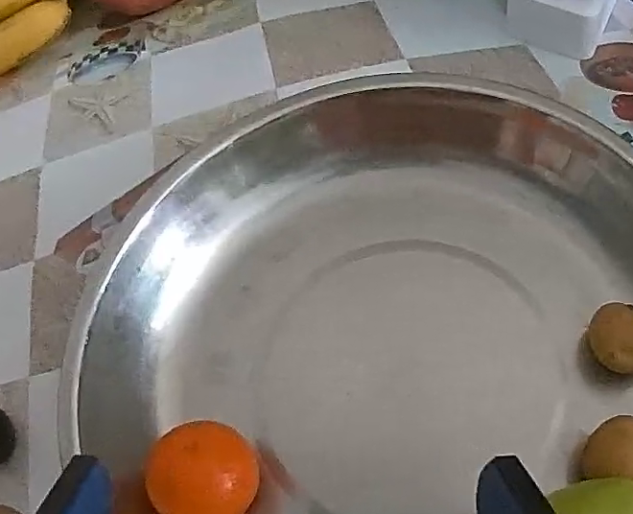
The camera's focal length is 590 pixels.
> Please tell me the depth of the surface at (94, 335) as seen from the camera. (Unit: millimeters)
~203 mm.
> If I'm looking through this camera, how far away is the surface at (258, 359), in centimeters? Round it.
~22 cm.
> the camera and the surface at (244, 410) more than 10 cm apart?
Yes.
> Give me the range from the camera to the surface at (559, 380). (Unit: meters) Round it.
~0.19 m.
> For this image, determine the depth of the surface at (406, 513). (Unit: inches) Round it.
~7 in.
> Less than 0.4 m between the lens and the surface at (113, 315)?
Yes.
